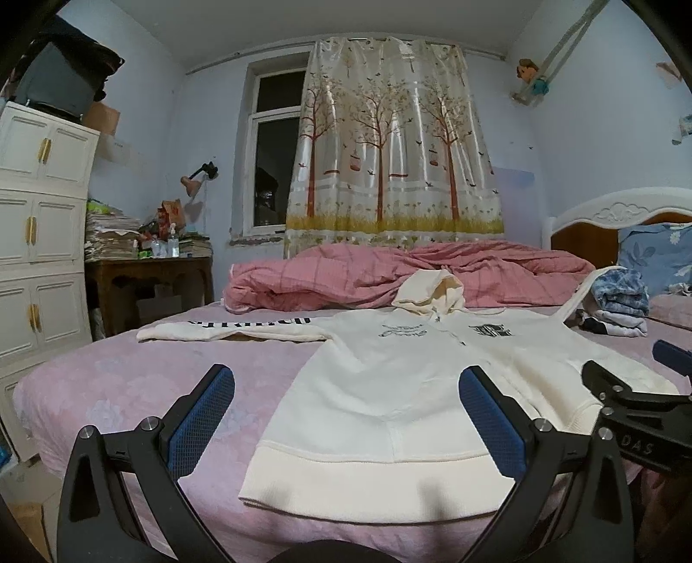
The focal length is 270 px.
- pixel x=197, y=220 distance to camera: 1.660 metres.
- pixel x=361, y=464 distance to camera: 0.172 metres.
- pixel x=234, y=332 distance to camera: 0.540 metres.
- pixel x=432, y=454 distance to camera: 0.173 metres.
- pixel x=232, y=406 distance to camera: 0.271 metres.
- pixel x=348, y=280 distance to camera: 0.937 metres.
